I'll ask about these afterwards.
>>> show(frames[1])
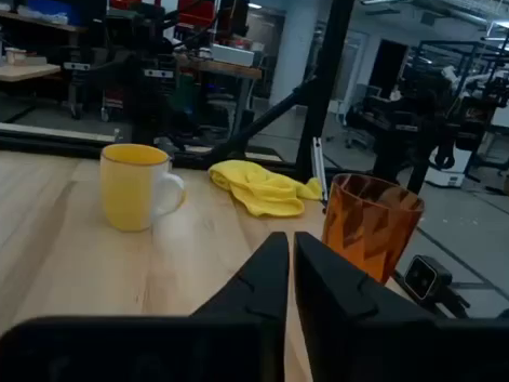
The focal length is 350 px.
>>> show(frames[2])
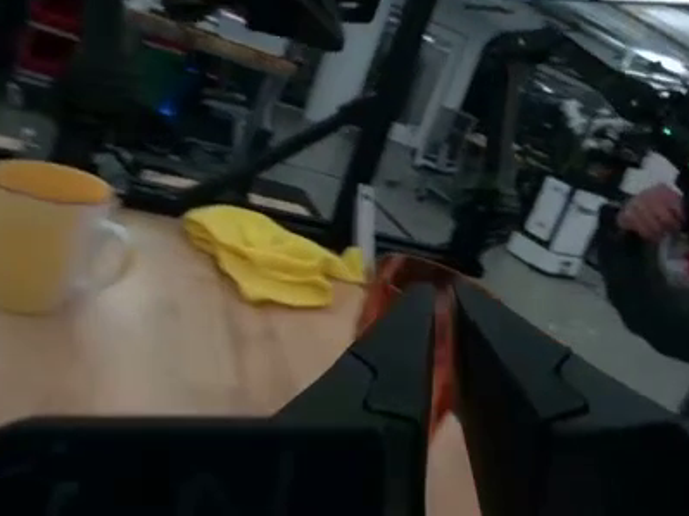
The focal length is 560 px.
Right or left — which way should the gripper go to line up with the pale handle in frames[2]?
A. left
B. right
A
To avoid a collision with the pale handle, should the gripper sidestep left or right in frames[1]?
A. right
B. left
A
